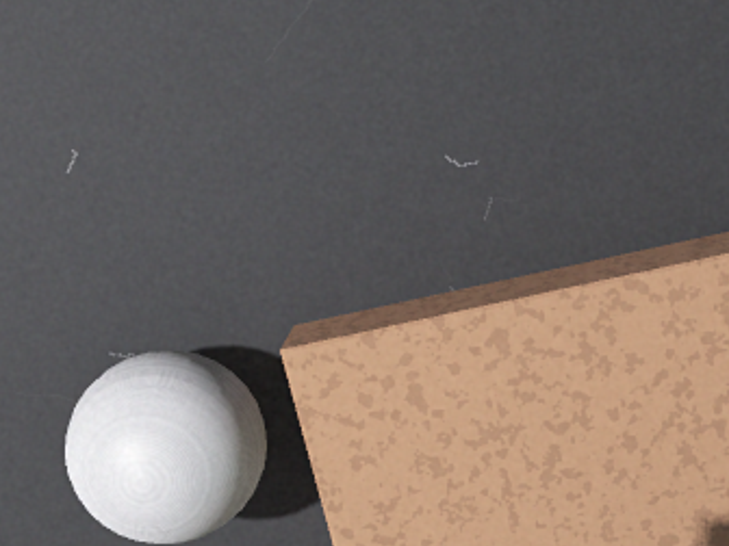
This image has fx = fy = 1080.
Query: quick q: the ball at pixel (165,447) under 340 mm from the cam? Write 1 for yes and 0 for no.
Result: 1
Query: Where along the depth axis is the box at pixel (586,510), counting from the camera?
Result: The box at pixel (586,510) is at a depth of 237 mm.
Query: Need depth of the point at (632,367) from the camera.
Result: The distance from the camera to the point at (632,367) is 230 mm.
Query: Camera-to-point at (218,425) range?
Result: Seen from the camera, the point at (218,425) lies at a depth of 228 mm.
Query: The point at (469,18) is how far from the camera?
Result: In this image, the depth of the point at (469,18) is roughly 242 mm.
Query: Compute the depth of the point at (526,417) in camera coordinates.
Result: The point at (526,417) sits 234 mm from the camera.
